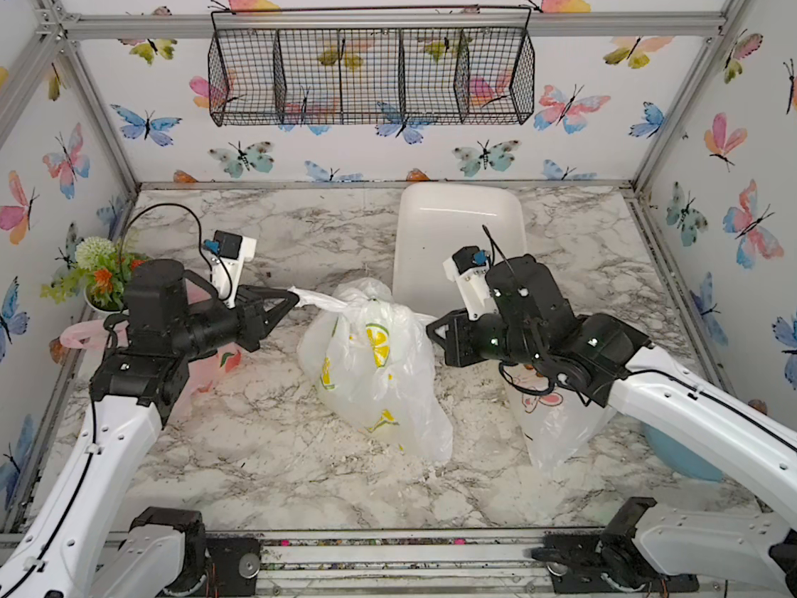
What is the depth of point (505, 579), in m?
0.74
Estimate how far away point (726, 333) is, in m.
1.00
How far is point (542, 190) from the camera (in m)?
1.23
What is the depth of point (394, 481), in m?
0.83
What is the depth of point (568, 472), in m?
0.84
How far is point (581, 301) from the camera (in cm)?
103.8
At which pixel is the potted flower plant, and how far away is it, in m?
(101, 275), 0.838 m
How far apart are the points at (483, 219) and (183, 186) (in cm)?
70.1
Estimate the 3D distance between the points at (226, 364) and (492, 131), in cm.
72.7
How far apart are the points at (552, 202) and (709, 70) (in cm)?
38.3
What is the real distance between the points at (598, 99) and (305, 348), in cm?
78.3
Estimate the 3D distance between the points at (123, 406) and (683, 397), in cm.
52.6
